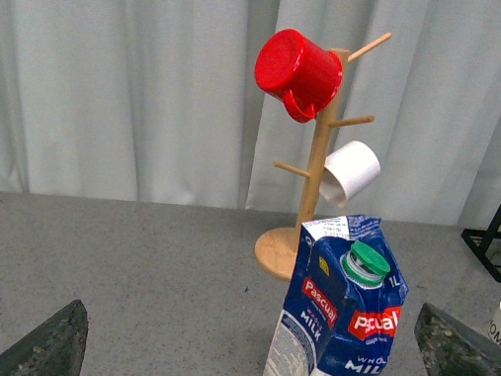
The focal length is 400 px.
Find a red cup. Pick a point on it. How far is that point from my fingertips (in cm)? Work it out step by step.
Where the fingertips would meet: at (251, 315), depth ≈ 10.2 cm
Red cup: at (298, 73), depth ≈ 39.6 cm
Forward = object depth − fingertip depth = 39.6 − 10.2 = 29.4 cm
Right of the fingertips ≈ 7.8 cm
Down from the fingertips ≈ -18.9 cm
Total distance = √(forward² + right² + down²) = √(29.4² + 7.8² + (-18.9)²) = 35.8 cm
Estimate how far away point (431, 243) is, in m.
0.66
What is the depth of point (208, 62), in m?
0.59
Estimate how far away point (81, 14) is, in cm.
56.0
